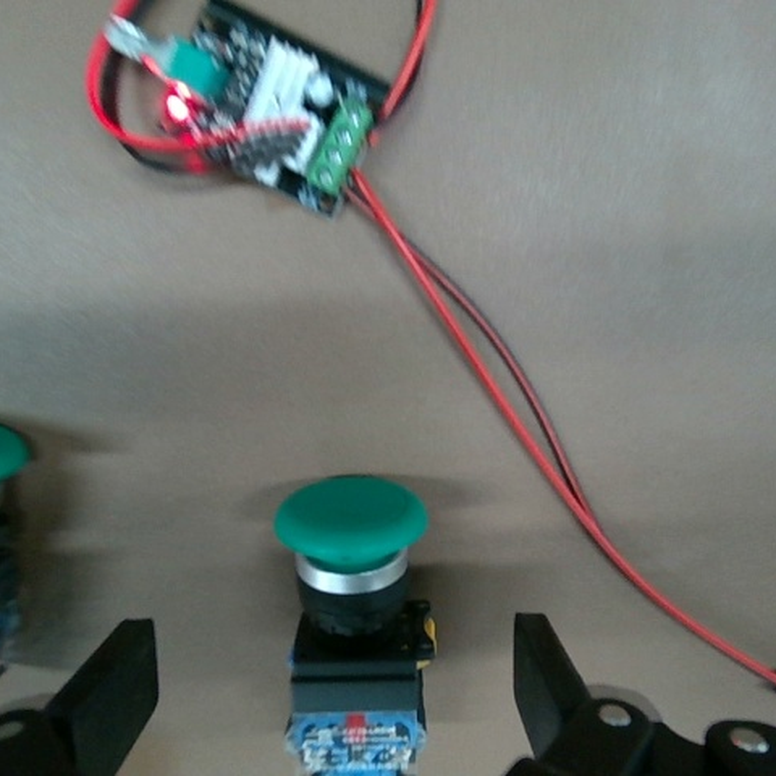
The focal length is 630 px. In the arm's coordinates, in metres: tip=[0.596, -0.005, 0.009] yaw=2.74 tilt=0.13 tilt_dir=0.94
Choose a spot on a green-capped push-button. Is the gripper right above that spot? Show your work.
Green-capped push-button: pixel (351, 621)
Going straight down, the gripper lands at: (337, 631)
Error right in the picture ≈ 0.004 m
Error up in the picture ≈ 0.007 m
Picture right, in the arm's axes = (cos(yaw), sin(yaw)) = (cos(2.74), sin(2.74)) = (-0.920, 0.391)
Picture up, in the arm's axes = (-sin(yaw), cos(yaw)) = (-0.391, -0.920)
Move = error right * picture right + error up * picture up = 0.004 * (-0.920, 0.391) + 0.007 * (-0.391, -0.920) = (-0.006, -0.005) m
Goal = tip + move = (0.596, -0.005) + (-0.006, -0.005) = (0.590, -0.010) m
Length of the move = sqrt((-0.006)^2 + (-0.005)^2) = 0.008 m
Lined up (within 0.02 m)? 0.008 < 0.02, so yes
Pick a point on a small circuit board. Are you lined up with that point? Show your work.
Small circuit board: pixel (259, 107)
Going straight down, the gripper lands at: (337, 631)
Error right in the picture ≈ -0.015 m
Error up in the picture ≈ 0.132 m
Picture right, in the arm's axes = (cos(yaw), sin(yaw)) = (cos(2.74), sin(2.74)) = (-0.920, 0.391)
Picture up, in the arm's axes = (-sin(yaw), cos(yaw)) = (-0.391, -0.920)
Move = error right * picture right + error up * picture up = -0.015 * (-0.920, 0.391) + 0.132 * (-0.391, -0.920) = (-0.038, -0.127) m
Goal = tip + move = (0.596, -0.005) + (-0.038, -0.127) = (0.558, -0.132) m
Length of the move = sqrt((-0.038)^2 + (-0.127)^2) = 0.133 m
Lined up (within 0.02 m)? 0.133 >= 0.02, so no
